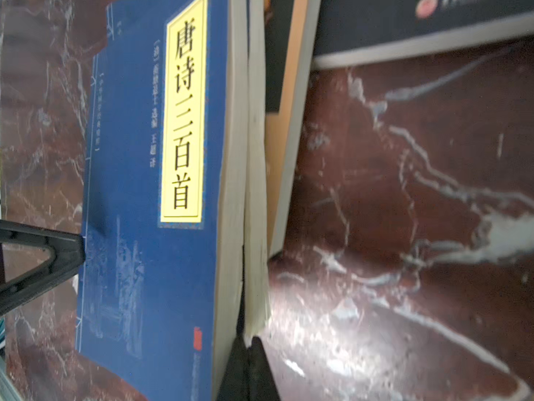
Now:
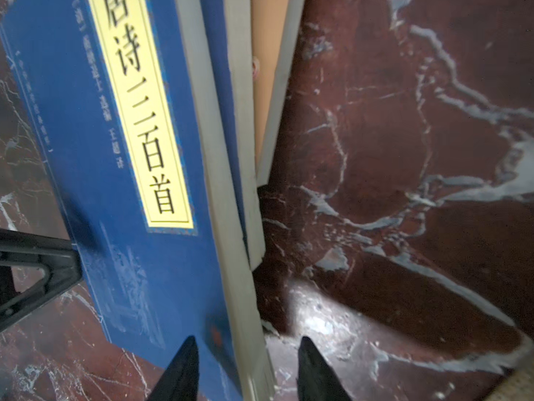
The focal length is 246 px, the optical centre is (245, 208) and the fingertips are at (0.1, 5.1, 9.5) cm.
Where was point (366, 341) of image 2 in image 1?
[381, 383]
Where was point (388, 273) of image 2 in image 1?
[394, 321]
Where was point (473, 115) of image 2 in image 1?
[447, 194]
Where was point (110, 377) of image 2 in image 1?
out of view
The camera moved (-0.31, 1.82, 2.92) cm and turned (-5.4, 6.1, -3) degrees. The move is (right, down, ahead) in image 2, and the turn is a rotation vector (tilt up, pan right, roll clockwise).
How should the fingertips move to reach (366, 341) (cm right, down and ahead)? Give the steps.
Same point in image 1: (381, 383)
Lens distortion: small, but non-square pixels can throw off triangulation
Depth ≈ 11.1 cm
Right of the camera ≈ 5.5 cm
Down from the camera ≈ 5.6 cm
Offset = (right, down, depth) - fingertips = (5.5, 5.6, 11.1) - (0.1, 5.1, 9.5) = (5.4, 0.5, 1.6) cm
Would the fingertips close on that exact spot? no
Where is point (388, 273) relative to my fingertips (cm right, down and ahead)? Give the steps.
Same point in image 1: (394, 321)
Lens distortion: small
Without the rotation = (394, 321) rotated by (5.4, -6.1, 3) degrees = (351, 295)
Disparity in x = 351 - 388 = -37 px
Pixels from centre = 351 - 245 = 106 px
Depth = (focal length × move right - pixels from centre × move ahead) / disparity = (246 × (-0.31) - 106 × 2.92) / (-37) = (-76.26 - 309.52) / (-37) = -385.78 / (-37) = 10.4 cm
Right of the camera ≈ 6.1 cm
Down from the camera ≈ 2.5 cm
Offset = (right, down, depth) - fingertips = (6.1, 2.5, 10.4) - (0.1, 5.1, 9.5) = (6.0, -2.6, 0.9) cm
Would the fingertips close on that exact spot? no
